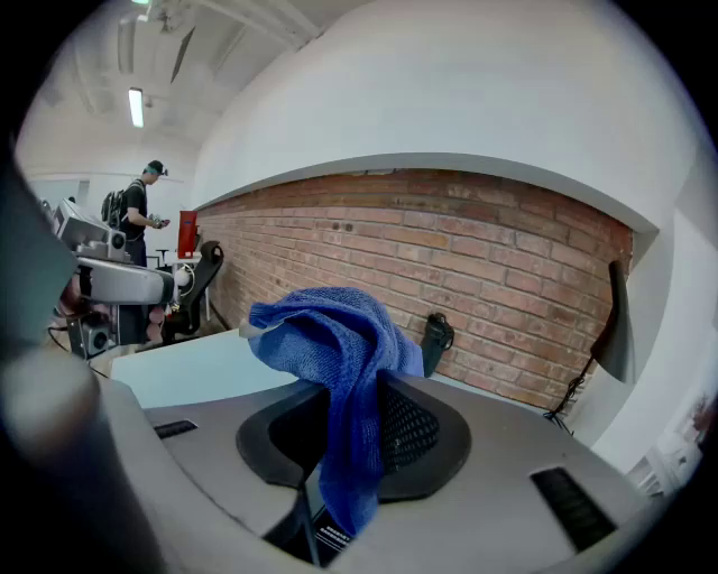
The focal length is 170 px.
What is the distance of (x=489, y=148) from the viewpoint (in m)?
0.28

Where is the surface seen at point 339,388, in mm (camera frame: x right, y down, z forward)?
(-12, 58, 86)

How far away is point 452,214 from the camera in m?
0.47

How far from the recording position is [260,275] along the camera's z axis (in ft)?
3.47

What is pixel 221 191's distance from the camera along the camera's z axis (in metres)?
1.12

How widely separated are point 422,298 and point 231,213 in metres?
1.79

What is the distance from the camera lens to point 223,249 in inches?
57.49

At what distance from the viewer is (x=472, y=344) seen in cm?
47.2

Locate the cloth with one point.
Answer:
[341, 342]

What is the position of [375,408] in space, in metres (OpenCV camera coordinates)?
(0.009, 0.076, 0.091)

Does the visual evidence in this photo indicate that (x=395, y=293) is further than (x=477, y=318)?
Yes

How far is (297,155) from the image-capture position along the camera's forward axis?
599 millimetres

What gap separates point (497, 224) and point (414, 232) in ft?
0.86

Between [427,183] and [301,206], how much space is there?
0.62m

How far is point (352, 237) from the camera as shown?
667 millimetres

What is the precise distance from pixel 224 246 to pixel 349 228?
155.1cm

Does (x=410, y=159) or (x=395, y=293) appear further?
(x=395, y=293)
